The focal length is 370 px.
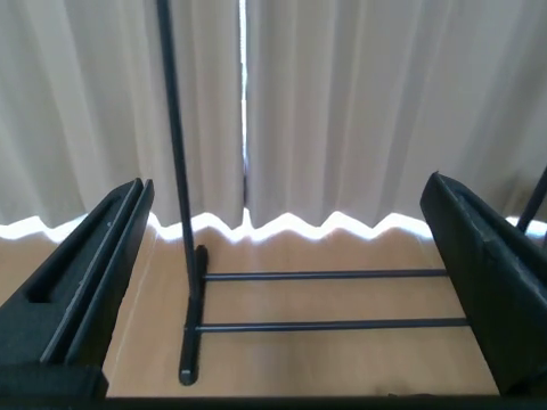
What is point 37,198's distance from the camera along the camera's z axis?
1.07 meters

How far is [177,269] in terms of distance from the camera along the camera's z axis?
1002 millimetres

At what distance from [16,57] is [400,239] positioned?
3.682 feet

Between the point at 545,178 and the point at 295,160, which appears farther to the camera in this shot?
the point at 295,160

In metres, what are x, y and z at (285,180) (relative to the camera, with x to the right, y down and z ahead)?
(0.028, -0.070, 1.063)

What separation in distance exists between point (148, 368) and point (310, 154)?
2.157 feet

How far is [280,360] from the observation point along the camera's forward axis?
83.2 centimetres

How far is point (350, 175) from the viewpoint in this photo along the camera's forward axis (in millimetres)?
1069

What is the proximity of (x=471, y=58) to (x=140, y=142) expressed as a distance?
844 mm

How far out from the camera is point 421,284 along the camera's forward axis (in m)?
1.01

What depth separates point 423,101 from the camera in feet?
3.08

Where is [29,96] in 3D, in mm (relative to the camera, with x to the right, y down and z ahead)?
(-613, -273, 895)

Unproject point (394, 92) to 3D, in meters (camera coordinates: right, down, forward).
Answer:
(0.291, -0.274, 0.918)

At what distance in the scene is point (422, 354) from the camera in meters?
0.86

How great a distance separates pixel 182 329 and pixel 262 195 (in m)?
0.42

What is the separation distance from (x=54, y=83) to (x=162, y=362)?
0.72 metres

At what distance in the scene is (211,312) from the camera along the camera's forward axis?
0.91 metres

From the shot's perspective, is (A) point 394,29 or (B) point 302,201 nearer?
(A) point 394,29

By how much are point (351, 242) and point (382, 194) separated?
0.17 m

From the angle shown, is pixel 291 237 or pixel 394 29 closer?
pixel 394 29

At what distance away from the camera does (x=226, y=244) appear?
1089mm
